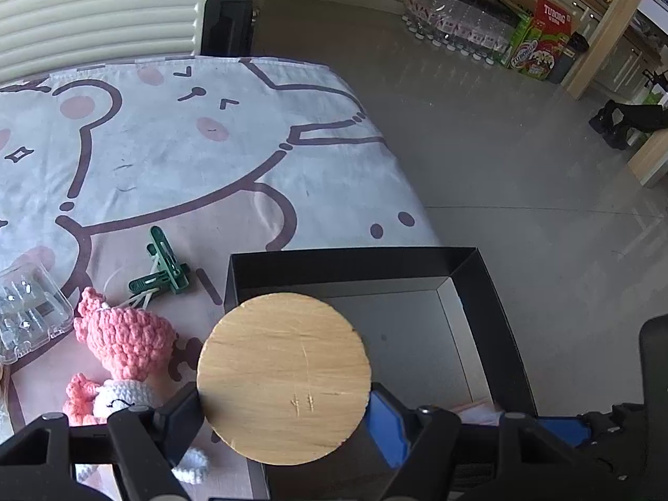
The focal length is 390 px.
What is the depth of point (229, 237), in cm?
29.4
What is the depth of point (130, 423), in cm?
8.9
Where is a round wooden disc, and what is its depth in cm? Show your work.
Position in the image: (283, 367)
Endpoints: (264, 295), (304, 462)
Size in the image = sqrt((304 - 264)^2 + (462 - 295)^2) = 172 px
Actual size ≈ 5.7 cm
Depth = focal length * actual size / size in the image = 390 * 5.7 / 172 = 12.9 cm
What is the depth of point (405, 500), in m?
0.06
